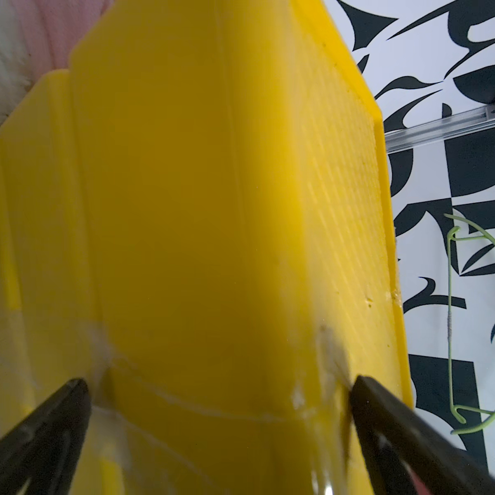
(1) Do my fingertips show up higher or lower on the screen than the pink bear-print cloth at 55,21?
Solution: The fingertips are lower in the shot.
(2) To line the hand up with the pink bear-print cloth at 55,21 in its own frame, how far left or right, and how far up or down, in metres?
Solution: Shift 0.10 metres left and 0.12 metres up.
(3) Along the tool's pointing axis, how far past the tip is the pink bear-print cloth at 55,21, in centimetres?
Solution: 14 centimetres ahead.
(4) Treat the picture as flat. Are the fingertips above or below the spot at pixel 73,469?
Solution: The fingertips appear above the spot at pixel 73,469 in the picture.
